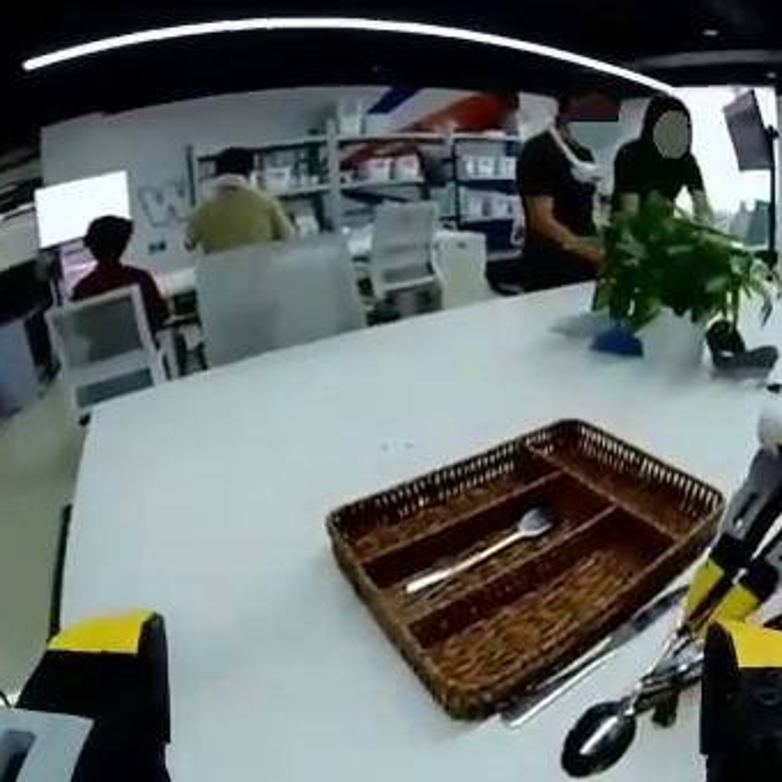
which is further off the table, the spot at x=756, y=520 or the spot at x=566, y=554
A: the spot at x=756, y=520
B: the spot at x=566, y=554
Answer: A: the spot at x=756, y=520
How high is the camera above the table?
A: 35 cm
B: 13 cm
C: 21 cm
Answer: A: 35 cm
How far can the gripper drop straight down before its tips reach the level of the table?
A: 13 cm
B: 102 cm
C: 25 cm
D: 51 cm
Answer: C: 25 cm
